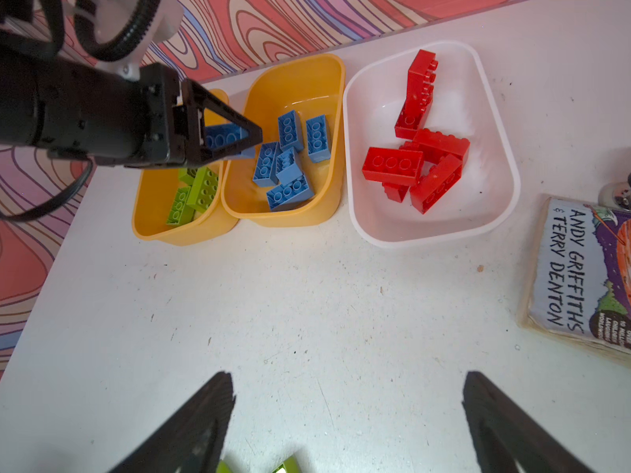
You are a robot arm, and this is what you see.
Input: If the small red lego located at (395, 166) were slid left in the camera's view with the gripper held still, would the two get closer?
a. no
b. yes
Output: b
Input: After mirroring the image left-to-right, is the white plastic tub located at (479, 202) on the right or left side?
a. right
b. left
Output: b
Input: If this photo were flipped left to right, which half would the part of the white plastic tub located at (479, 202) appear in, right or left?
a. right
b. left
Output: b
